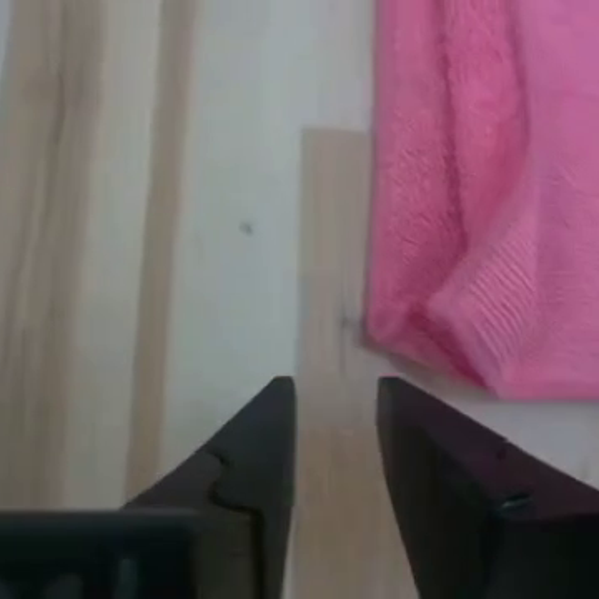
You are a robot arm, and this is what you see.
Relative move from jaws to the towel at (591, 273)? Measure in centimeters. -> For the tool tip to get to the towel, move it 8.0 centimeters to the right, 0.8 centimeters up and 5.6 centimeters forward.
